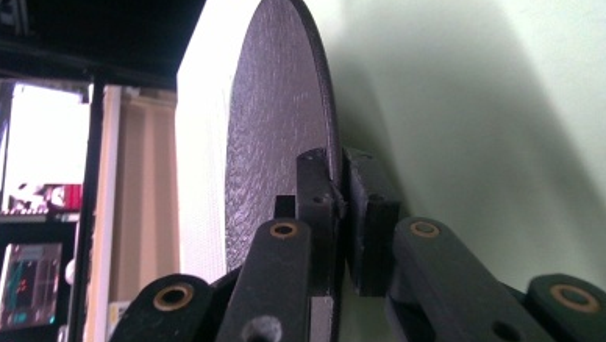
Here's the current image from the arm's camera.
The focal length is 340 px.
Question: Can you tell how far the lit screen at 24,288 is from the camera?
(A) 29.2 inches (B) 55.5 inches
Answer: B

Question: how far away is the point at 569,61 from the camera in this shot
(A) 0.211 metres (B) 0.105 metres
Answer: B

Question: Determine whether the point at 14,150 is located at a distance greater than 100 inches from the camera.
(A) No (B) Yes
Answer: A

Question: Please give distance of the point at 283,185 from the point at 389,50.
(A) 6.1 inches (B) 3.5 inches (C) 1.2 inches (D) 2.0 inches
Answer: B

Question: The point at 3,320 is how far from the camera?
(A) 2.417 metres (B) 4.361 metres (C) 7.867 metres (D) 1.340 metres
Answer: D

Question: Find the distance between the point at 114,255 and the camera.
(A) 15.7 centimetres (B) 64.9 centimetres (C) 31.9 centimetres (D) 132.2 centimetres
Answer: D

